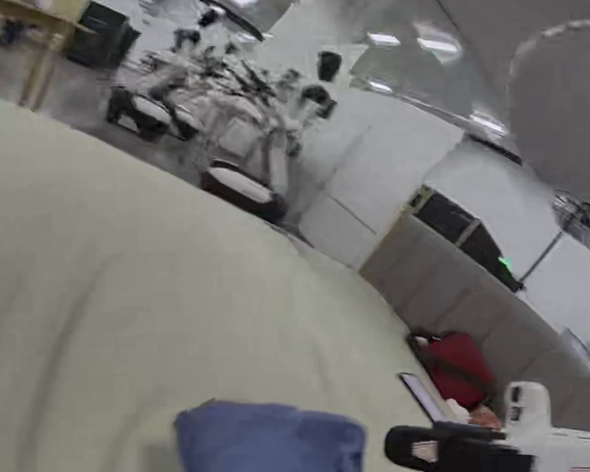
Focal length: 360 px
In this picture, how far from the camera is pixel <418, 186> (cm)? 296.4
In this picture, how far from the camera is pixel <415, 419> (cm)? 62.8
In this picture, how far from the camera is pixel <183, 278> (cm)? 54.2
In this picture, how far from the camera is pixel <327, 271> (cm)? 122.2
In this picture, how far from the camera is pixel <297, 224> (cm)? 382.3
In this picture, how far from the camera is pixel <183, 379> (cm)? 34.1
